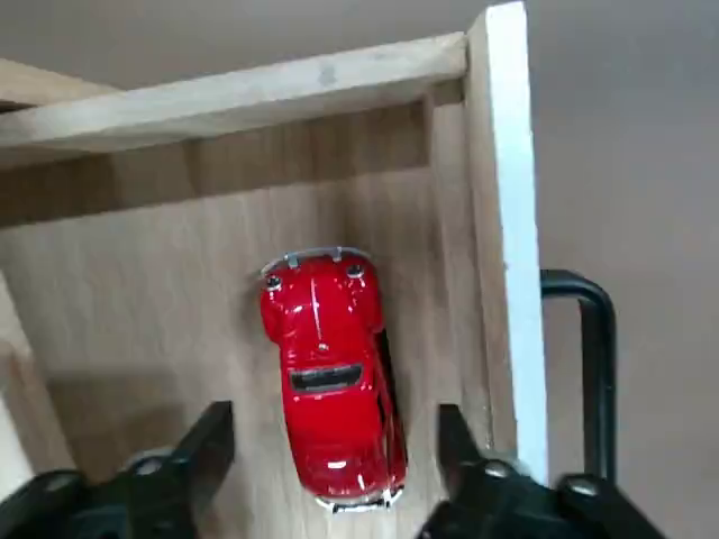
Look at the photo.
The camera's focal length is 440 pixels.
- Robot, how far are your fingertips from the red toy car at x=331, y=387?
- 0.5 inches.
